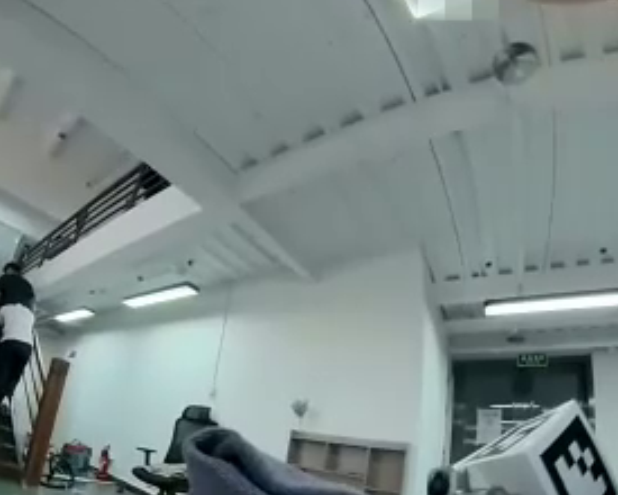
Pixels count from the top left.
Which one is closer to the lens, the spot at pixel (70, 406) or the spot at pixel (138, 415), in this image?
the spot at pixel (138, 415)
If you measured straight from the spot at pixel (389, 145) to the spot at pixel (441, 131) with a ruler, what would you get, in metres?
0.27 metres
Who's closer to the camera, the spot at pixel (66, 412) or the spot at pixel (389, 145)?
the spot at pixel (389, 145)
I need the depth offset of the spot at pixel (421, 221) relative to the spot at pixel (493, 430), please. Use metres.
-1.39 metres
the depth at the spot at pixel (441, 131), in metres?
1.84 metres
